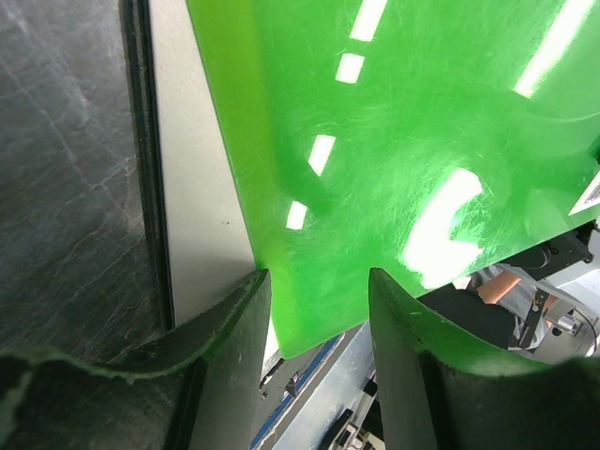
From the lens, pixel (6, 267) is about 7 centimetres away.
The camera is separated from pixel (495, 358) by 7 centimetres.
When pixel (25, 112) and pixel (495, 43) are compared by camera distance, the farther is pixel (495, 43).
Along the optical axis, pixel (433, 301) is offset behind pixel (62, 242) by 72 centimetres.
